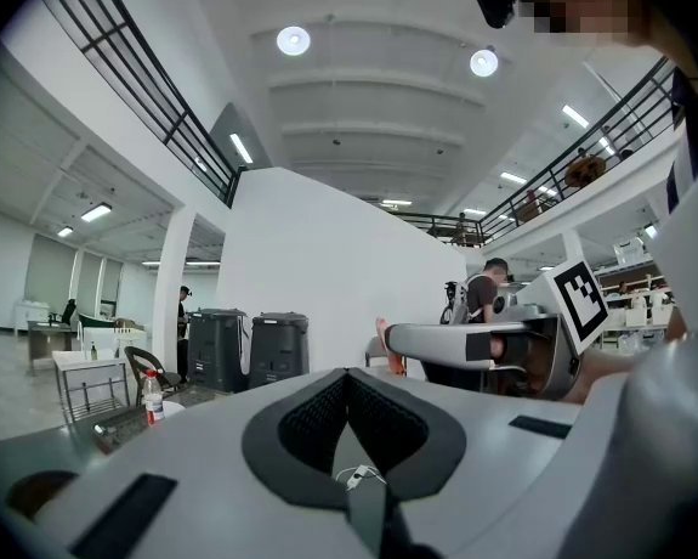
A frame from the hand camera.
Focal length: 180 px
Of the spot at (x=480, y=171) and the spot at (x=283, y=181), which sits deeper in the scene? -> spot at (x=480, y=171)
Would you say the spot at (x=378, y=362) is behind the spot at (x=299, y=153), depth-wise, from the camera's view? True or false? -> False.
What is the distance between the camera and the spot at (x=277, y=187) (meters)? Digits only. -> 2.79
distance from camera to the spot at (x=450, y=199) (meters)? Digits only. -> 5.73
Tell me how far into the scene the spot at (x=380, y=355) sits, measured from the camera. (in meters) Digits only. -> 2.11
